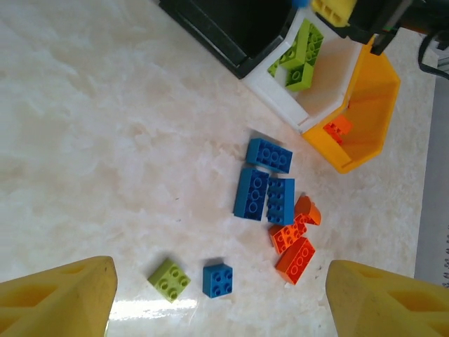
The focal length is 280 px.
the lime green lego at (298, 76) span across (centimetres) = 4
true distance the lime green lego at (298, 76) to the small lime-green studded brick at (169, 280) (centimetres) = 32
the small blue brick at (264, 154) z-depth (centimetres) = 37
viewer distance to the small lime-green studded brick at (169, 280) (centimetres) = 29
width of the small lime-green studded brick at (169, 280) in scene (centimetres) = 4
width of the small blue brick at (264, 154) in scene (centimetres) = 3
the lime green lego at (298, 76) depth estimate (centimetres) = 39
